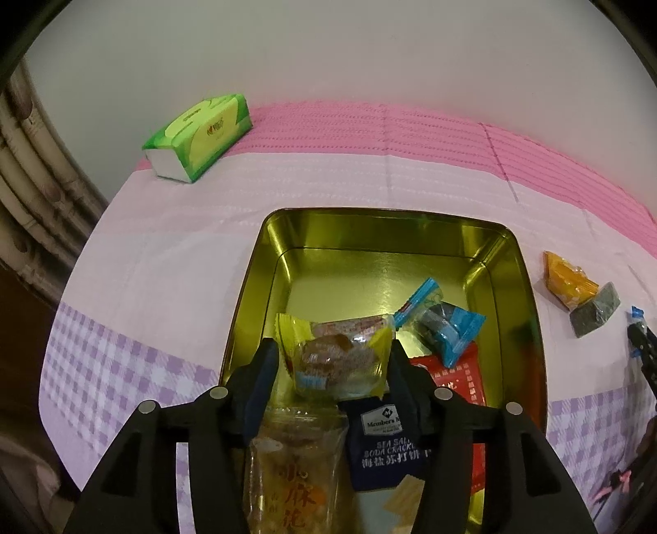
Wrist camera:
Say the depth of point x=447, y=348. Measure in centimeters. It's roughly 13.6cm from the lens.
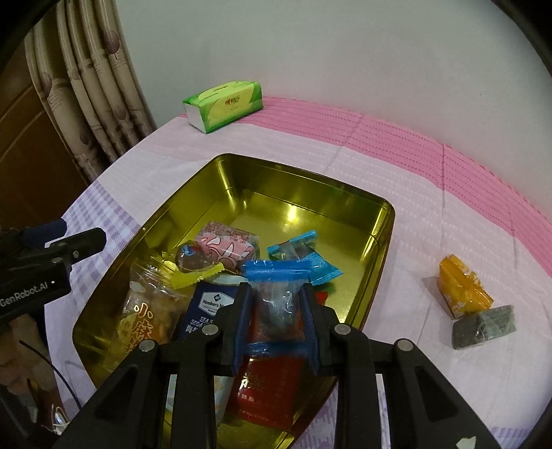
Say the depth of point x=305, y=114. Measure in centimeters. It's roughly 34.1cm from the lens.
